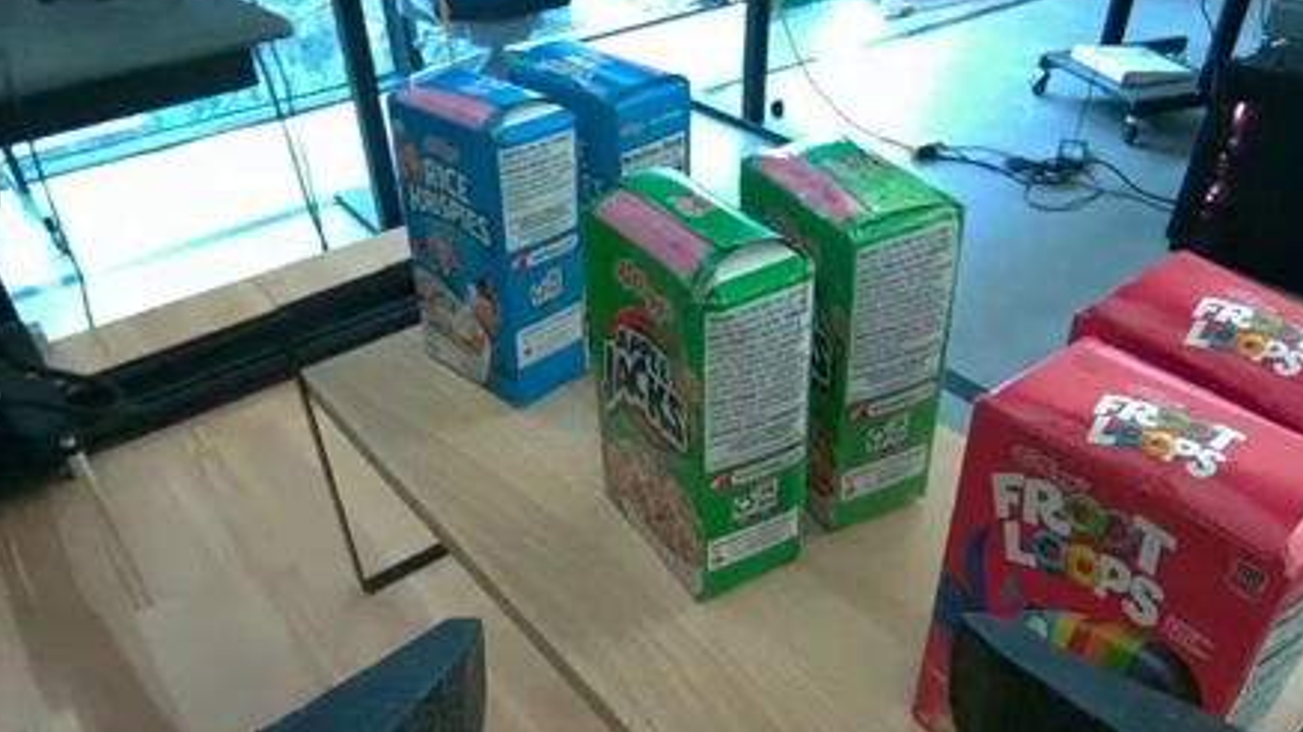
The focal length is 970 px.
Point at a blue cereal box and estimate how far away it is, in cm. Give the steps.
Location: (483, 135)
Opposite edges: (477, 75), (509, 401)
Size in pixels = sqrt((509 - 477)^2 + (401 - 75)^2) = 328 px
Actual size ≈ 13.2 cm
Depth = focal length * actual size / size in pixels = 970 * 13.2 / 328 = 39.0 cm
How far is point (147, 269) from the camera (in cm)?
265.5
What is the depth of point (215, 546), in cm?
58.8
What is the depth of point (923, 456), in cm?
35.4
